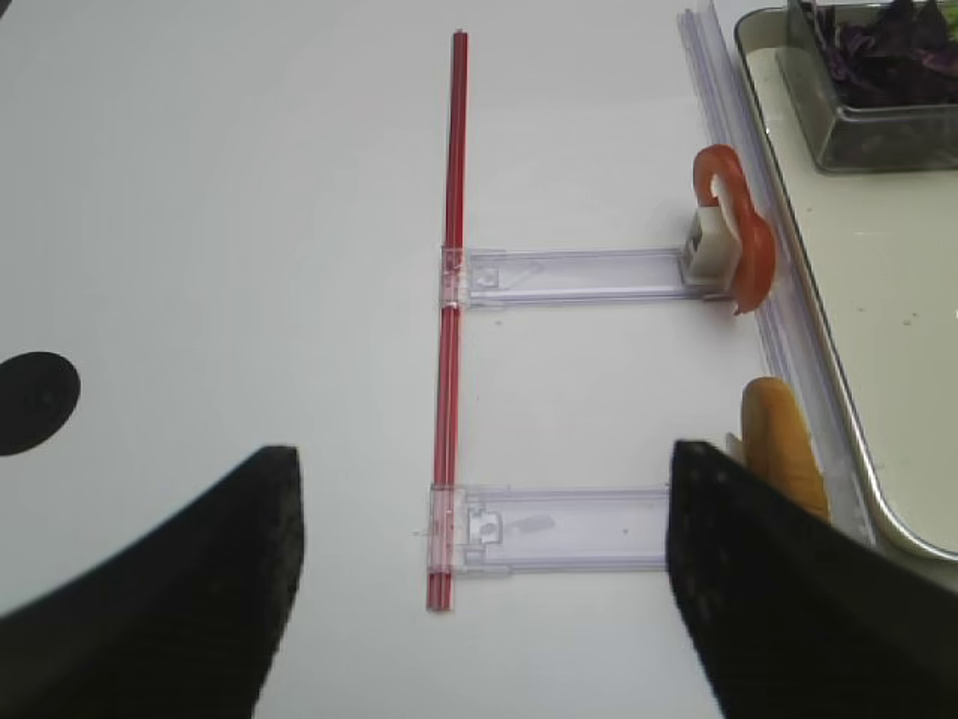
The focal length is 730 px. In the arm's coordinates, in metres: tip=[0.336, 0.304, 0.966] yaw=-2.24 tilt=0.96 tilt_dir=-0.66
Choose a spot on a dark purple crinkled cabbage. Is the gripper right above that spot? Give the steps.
Dark purple crinkled cabbage: pixel (892, 60)
Spot straight below the gripper: (492, 683)
Error right in the picture ≈ 0.247 m
Error up in the picture ≈ 0.329 m
Picture right, in the arm's axes = (cos(yaw), sin(yaw)) = (cos(-2.24), sin(-2.24)) = (-0.620, -0.784)
Picture up, in the arm's axes = (-sin(yaw), cos(yaw)) = (0.784, -0.620)
Move = error right × picture right + error up × picture up = 0.247 × (-0.620, -0.784) + 0.329 × (0.784, -0.620) = (0.105, -0.398) m
Goal = tip + move = (0.336, 0.304) + (0.105, -0.398) = (0.441, -0.094) m
Distance to move = √(0.105² + (-0.398)²) = 0.412 m
Lined up (within 0.02 m)? 0.412 ≥ 0.02, so no
